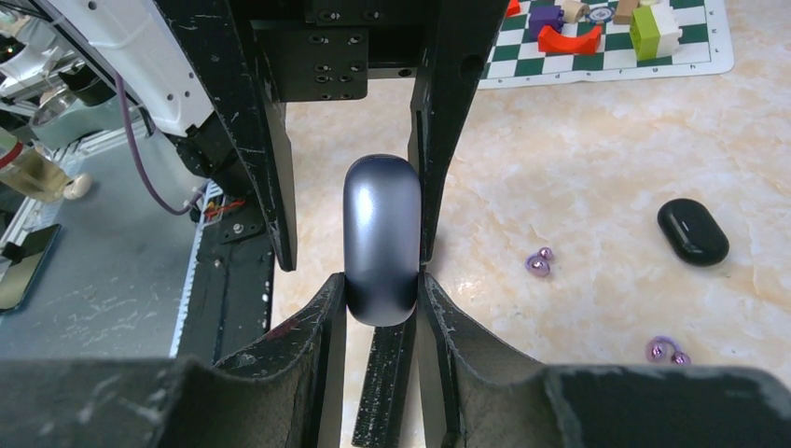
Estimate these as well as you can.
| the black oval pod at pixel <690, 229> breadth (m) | 0.042 |
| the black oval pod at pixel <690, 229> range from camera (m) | 0.345 |
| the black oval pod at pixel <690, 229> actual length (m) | 0.065 |
